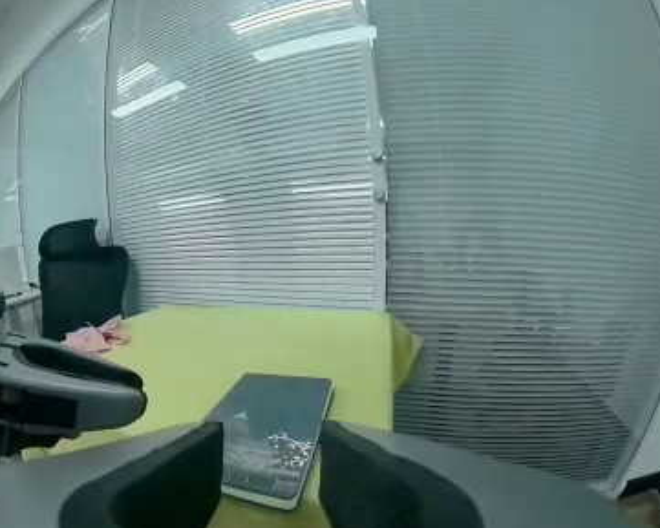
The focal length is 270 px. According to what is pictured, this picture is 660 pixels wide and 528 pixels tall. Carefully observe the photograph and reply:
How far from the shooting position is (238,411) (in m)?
0.30

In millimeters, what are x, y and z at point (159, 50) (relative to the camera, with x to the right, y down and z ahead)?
(-614, -856, 804)

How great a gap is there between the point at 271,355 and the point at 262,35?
3.103 ft

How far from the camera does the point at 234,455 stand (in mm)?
226

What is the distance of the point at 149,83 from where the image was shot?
0.83 m

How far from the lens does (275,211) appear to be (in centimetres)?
79.9

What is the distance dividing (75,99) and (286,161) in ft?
4.04

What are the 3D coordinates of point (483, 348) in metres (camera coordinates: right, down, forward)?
(0.441, 0.228, 0.735)

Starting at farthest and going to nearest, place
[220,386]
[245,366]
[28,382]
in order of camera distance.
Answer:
[245,366] > [220,386] > [28,382]

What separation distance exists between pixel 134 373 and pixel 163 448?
154 mm

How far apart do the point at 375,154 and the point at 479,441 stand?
0.92 m

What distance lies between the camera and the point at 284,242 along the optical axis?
0.81m

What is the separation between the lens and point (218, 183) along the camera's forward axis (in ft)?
2.70

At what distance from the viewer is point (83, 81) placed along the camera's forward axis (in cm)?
89.5

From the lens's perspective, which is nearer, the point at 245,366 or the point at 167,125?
the point at 245,366

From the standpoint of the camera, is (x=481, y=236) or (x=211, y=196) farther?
(x=211, y=196)

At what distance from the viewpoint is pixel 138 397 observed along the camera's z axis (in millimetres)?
133

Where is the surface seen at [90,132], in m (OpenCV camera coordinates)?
(-1.049, -0.633, 0.909)

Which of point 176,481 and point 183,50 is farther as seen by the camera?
point 183,50

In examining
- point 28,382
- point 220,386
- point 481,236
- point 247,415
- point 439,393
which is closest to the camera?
point 28,382

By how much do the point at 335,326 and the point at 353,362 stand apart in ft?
0.65

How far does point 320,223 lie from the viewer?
30.67 inches

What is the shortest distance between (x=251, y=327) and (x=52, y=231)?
40.63 inches
